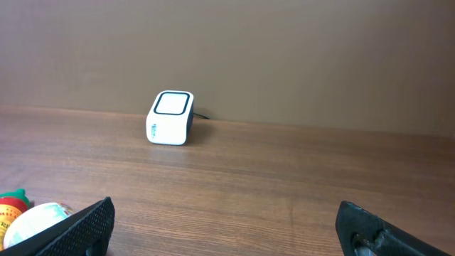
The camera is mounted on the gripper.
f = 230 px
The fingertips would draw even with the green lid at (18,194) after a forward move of 168 millimeters.
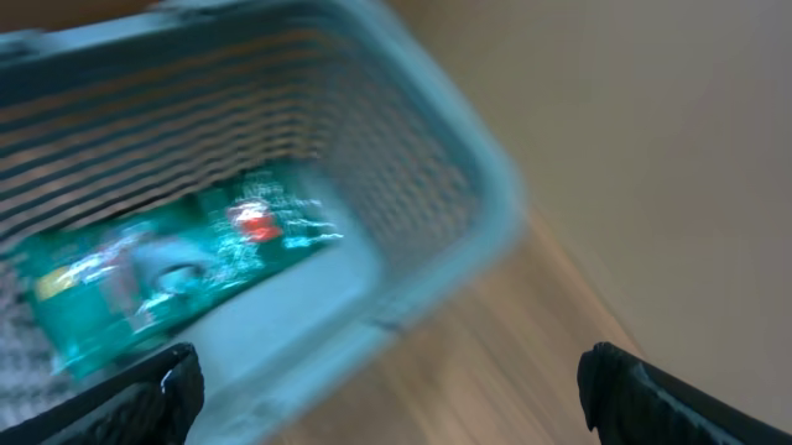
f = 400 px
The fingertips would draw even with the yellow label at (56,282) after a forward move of 251 millimeters.
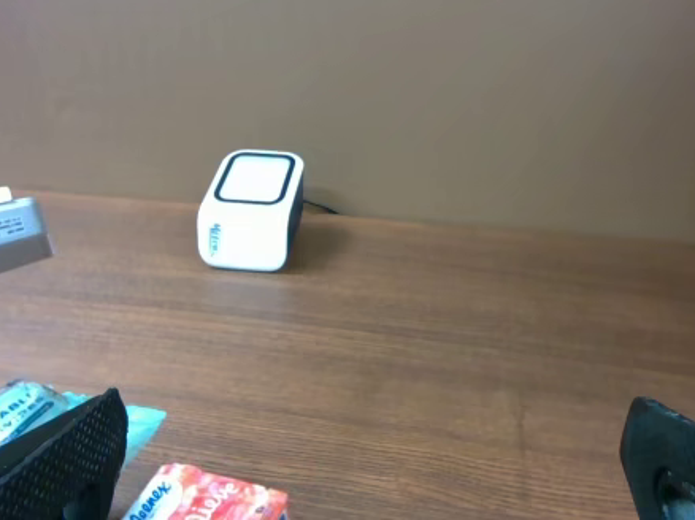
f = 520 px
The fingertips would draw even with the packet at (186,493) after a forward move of 106 millimeters.
